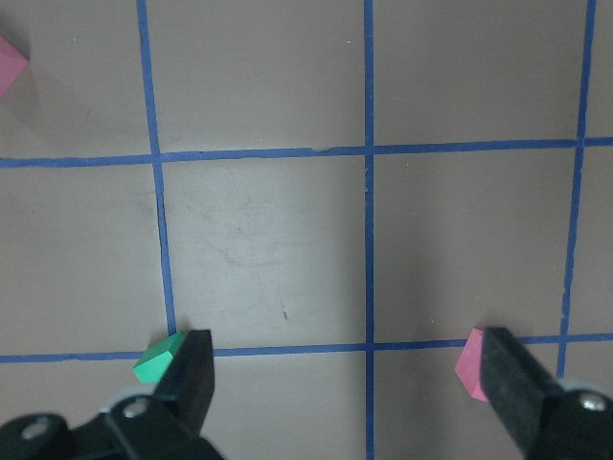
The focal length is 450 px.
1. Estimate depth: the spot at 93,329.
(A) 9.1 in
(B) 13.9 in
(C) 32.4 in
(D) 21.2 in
(D) 21.2 in
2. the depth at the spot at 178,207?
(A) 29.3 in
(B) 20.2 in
(B) 20.2 in
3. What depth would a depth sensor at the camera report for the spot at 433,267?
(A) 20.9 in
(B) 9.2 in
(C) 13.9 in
(A) 20.9 in
